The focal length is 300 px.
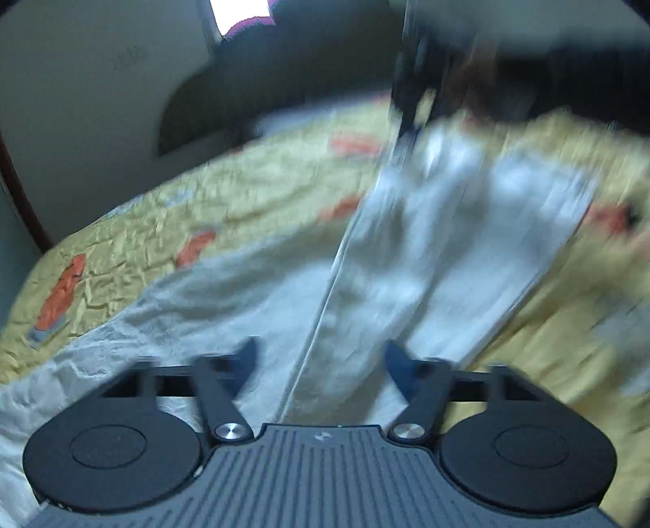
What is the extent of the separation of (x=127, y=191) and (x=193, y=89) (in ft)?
1.811

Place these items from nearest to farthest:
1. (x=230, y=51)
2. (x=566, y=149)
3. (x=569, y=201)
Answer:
(x=569, y=201) < (x=566, y=149) < (x=230, y=51)

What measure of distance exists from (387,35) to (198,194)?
164.2 cm

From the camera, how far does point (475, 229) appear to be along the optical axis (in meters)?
0.265

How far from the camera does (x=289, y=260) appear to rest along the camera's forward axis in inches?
10.82

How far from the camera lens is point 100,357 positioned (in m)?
0.208

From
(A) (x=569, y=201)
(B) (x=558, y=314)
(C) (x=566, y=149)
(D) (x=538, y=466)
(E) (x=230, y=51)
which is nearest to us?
(D) (x=538, y=466)

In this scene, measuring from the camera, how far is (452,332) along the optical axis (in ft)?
0.629

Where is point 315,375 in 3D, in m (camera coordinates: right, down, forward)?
(-0.005, 0.063, 0.183)

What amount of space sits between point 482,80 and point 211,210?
39.2 cm

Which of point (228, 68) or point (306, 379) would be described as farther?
point (228, 68)

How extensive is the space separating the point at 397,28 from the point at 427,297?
192.8 centimetres

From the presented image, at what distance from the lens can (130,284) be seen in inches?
12.63

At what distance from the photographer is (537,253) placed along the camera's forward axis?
225 millimetres

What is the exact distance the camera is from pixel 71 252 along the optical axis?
457mm

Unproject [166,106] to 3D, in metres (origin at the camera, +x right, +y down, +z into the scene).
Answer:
(-0.691, -0.743, 1.067)

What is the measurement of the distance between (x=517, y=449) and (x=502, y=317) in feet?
0.525

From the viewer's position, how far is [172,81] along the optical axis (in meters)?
1.033

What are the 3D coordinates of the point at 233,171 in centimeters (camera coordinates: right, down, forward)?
(-17.8, -20.5, 56.6)

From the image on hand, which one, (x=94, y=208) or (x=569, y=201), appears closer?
(x=569, y=201)

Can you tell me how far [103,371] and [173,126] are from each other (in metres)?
1.277

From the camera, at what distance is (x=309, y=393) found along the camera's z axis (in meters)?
0.176

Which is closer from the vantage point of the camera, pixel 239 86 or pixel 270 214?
pixel 270 214
